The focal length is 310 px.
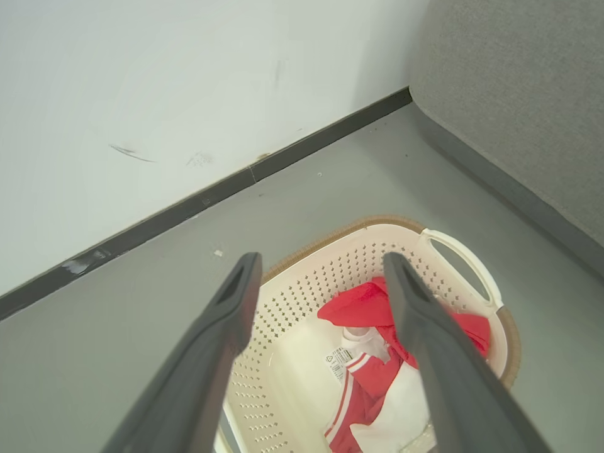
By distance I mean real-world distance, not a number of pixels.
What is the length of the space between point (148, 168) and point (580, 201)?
1.990 ft

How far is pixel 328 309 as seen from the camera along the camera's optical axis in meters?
0.40

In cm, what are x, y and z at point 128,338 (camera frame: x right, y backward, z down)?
(-27.2, -50.0, 17.6)

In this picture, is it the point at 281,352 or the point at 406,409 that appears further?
the point at 281,352

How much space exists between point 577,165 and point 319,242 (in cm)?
31.0

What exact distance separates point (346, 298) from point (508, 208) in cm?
34.9

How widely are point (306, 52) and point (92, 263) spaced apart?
52.3 centimetres

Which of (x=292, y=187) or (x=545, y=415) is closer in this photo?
(x=545, y=415)

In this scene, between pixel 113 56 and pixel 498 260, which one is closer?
pixel 113 56

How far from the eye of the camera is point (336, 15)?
0.46m

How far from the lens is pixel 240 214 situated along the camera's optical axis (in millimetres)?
597

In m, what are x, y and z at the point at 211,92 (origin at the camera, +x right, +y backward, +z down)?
(-0.134, -0.462, -0.199)

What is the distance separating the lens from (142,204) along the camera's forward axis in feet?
1.80

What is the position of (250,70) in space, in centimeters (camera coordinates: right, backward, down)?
(-7.8, -46.5, -23.6)

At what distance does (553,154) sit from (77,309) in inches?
29.50

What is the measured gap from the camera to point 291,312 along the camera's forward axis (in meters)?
0.42

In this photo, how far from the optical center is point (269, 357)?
1.409 feet

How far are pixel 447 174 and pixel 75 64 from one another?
589 millimetres

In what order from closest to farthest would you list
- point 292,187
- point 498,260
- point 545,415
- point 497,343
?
point 497,343
point 545,415
point 498,260
point 292,187

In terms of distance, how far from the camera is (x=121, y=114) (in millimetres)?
426

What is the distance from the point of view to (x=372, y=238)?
0.38m

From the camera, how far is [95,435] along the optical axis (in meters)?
0.43

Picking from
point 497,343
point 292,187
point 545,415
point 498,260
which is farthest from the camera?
point 292,187
